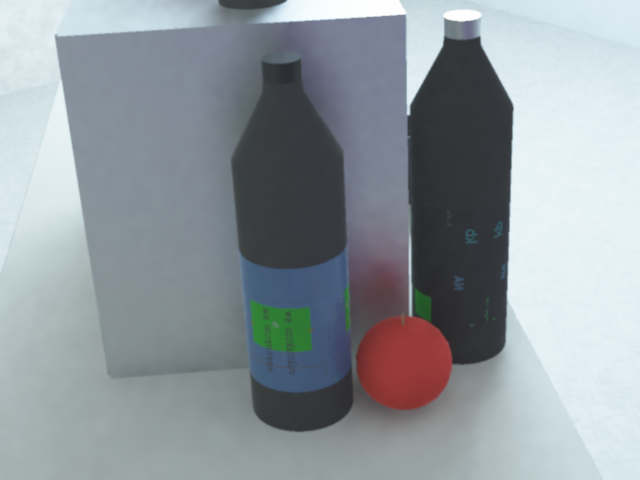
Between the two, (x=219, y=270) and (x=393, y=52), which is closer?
(x=393, y=52)

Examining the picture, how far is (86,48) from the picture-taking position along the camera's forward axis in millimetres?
879

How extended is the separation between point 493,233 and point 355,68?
0.189 metres

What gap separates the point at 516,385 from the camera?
979 millimetres

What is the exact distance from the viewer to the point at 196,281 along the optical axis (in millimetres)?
979

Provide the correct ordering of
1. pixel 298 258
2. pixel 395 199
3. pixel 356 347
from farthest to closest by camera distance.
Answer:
pixel 356 347 > pixel 395 199 > pixel 298 258

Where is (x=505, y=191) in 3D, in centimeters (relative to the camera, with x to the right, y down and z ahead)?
(15.9, -4.2, 95.4)

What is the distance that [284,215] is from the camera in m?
0.842

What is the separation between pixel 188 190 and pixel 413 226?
20.1 cm

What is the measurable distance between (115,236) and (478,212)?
0.310m

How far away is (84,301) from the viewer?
1.149 m

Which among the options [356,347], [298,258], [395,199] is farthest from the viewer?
[356,347]

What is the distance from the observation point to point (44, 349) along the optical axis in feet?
3.506

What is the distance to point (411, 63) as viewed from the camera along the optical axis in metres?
4.625

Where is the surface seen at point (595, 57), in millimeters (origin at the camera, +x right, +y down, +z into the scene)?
(1134, -751, 4583)

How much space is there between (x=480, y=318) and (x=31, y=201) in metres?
0.644

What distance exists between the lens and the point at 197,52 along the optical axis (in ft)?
2.910

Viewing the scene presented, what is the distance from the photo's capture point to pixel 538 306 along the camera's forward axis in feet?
9.263

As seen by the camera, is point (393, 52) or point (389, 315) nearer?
point (393, 52)

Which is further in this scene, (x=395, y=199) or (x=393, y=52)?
(x=395, y=199)

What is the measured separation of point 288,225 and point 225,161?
0.115 metres

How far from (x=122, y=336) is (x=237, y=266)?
4.91 inches

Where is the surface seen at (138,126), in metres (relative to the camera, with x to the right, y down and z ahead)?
(-0.149, -0.093, 0.911)
